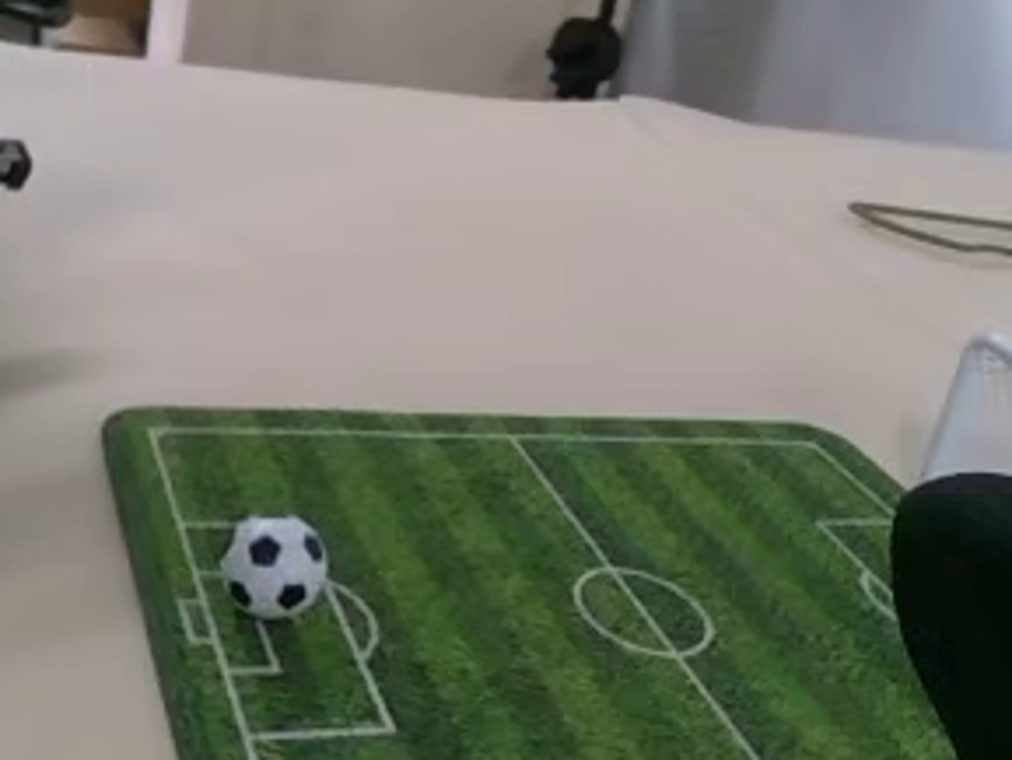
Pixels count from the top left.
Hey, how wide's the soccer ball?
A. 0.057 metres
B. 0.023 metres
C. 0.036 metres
B
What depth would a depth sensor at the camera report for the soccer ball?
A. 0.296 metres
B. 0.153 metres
A
